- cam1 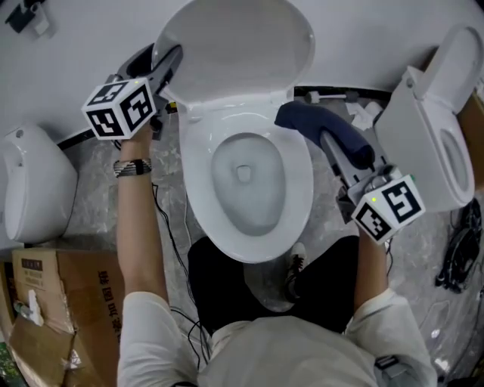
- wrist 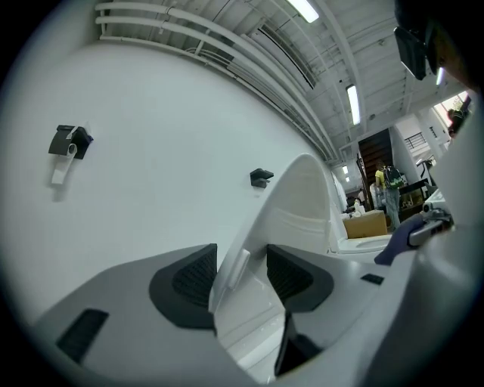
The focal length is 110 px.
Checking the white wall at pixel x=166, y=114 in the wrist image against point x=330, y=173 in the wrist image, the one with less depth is the white wall at pixel x=166, y=114 in the wrist image.
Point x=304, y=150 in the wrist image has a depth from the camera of 2.0 m.
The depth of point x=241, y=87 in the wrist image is 1.3 m.
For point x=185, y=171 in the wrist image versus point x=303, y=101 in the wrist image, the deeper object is point x=303, y=101 in the wrist image.
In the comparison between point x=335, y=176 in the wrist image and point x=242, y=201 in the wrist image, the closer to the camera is point x=242, y=201 in the wrist image.
